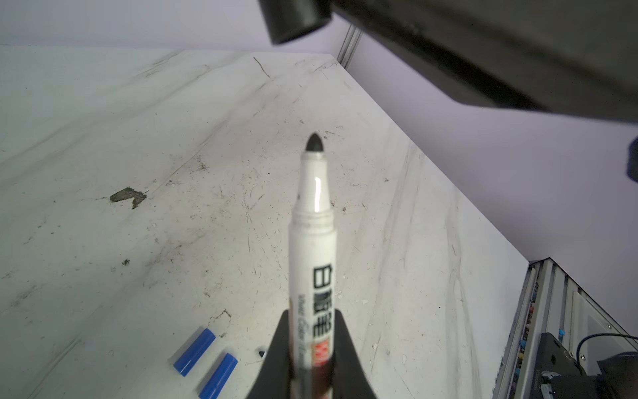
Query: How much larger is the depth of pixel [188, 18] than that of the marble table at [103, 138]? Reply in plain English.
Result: By about 120 mm.
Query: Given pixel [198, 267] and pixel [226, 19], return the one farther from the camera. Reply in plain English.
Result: Pixel [226, 19] is deeper.
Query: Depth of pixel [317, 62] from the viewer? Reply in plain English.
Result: Somewhere near 614 mm.
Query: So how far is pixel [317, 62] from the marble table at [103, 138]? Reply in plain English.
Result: Straight line: 512 mm.
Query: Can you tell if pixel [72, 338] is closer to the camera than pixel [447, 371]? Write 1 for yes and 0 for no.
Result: 1
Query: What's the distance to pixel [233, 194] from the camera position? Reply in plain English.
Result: I'd estimate 306 mm.
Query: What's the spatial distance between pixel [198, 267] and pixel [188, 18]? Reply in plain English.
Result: 413 mm
